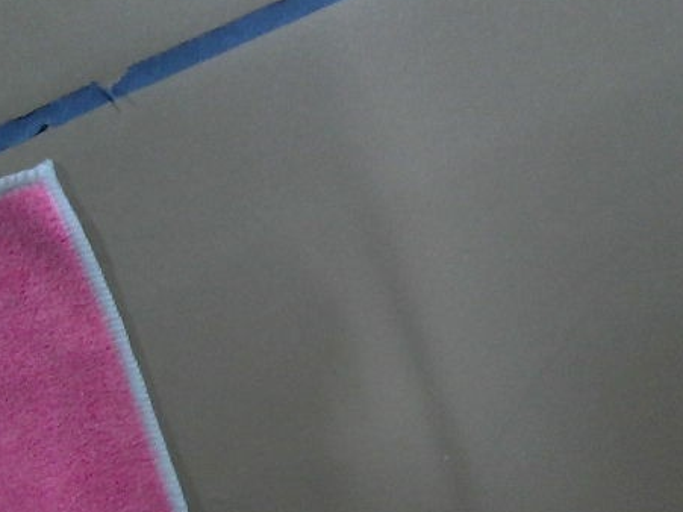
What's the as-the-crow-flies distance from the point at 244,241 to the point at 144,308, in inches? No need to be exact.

approx. 2in

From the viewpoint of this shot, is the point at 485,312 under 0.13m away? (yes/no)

no

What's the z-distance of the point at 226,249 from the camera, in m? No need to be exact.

approx. 0.27m

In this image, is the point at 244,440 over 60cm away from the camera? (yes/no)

no

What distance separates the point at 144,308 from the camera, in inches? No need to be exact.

approx. 11in

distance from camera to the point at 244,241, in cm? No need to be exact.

approx. 27cm

